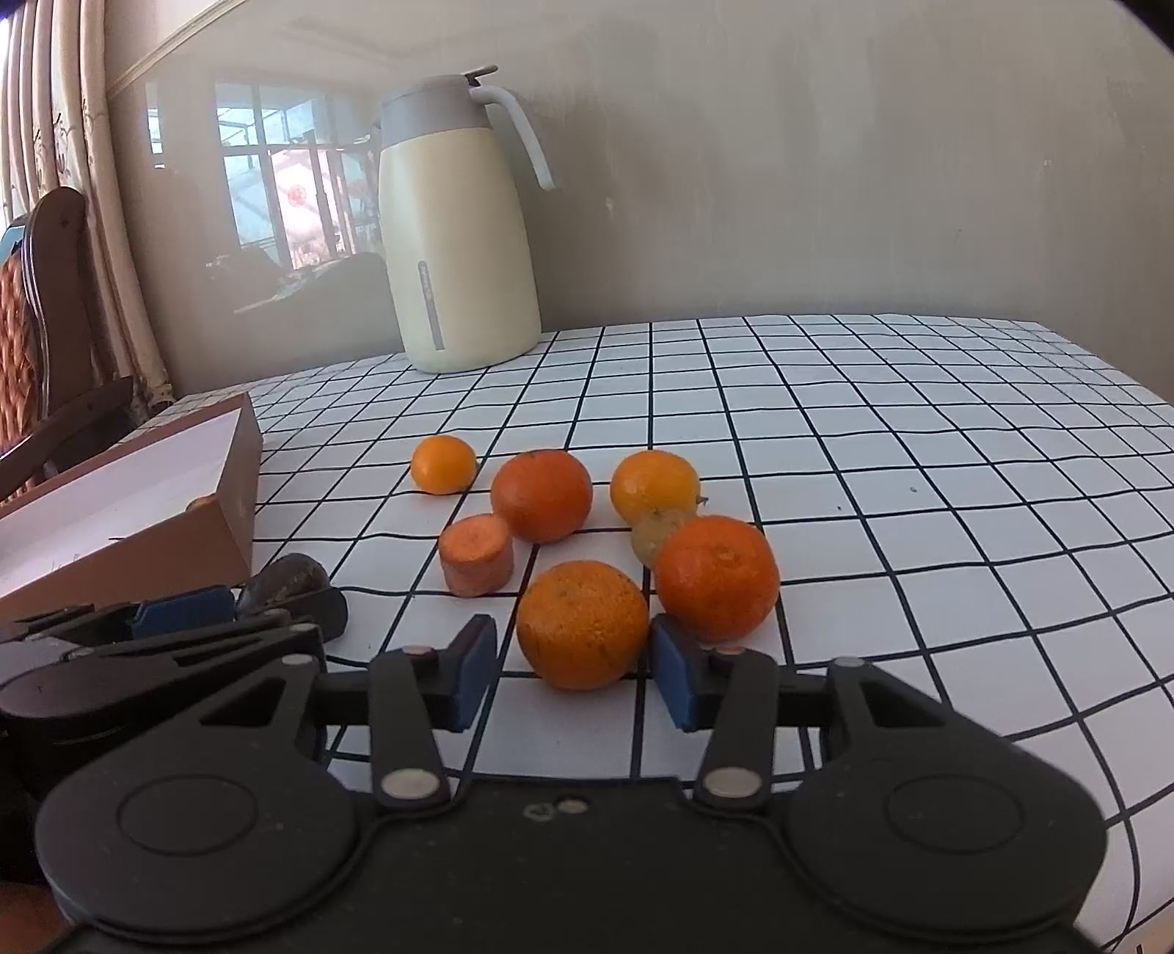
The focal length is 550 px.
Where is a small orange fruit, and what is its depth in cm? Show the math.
Position in the image: (540, 492)
Endpoints: (511, 458), (576, 530)
Size in pixels = sqrt((576 - 511)**2 + (530 - 458)**2) = 97 px
Physical size ~ 4.0 cm
Depth = focal length * physical size / size in pixels = 550 * 4.0 / 97 = 22.7 cm
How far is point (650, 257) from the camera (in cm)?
52.0
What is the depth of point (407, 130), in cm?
36.9
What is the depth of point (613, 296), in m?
0.546
